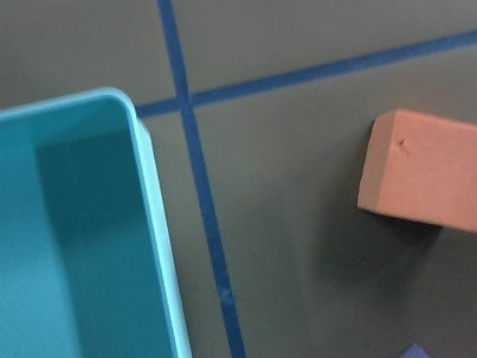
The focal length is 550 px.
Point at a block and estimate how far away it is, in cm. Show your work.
Location: (429, 167)
Opposite edges: (418, 221), (439, 118)
Apparent size = sqrt((439 - 418)^2 + (221 - 118)^2) = 105 px
Actual size: about 6.3 cm
Depth = focal length * actual size / apparent size = 550 * 6.3 / 105 = 33.0 cm
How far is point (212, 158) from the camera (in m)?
0.387
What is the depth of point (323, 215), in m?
0.385
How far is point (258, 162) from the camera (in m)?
0.387
